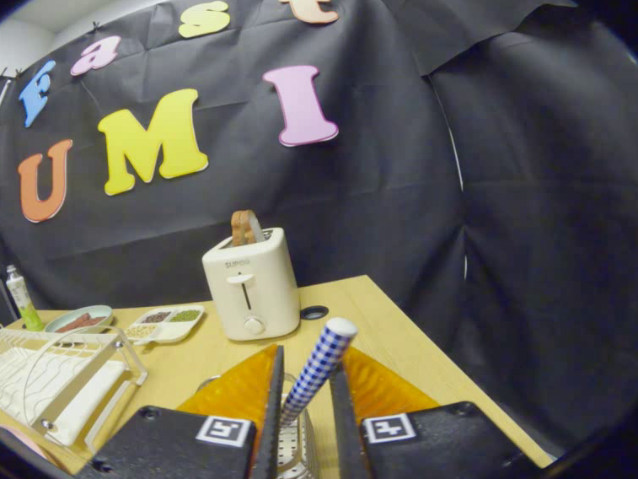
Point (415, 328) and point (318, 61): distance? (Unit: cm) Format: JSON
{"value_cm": 83.8}
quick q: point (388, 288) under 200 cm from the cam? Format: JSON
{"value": true}
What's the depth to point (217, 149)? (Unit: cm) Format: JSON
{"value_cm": 65.9}
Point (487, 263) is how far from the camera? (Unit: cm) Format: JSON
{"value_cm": 68.3}
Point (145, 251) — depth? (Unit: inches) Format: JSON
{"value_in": 25.6}
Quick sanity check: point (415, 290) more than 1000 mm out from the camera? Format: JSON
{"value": false}
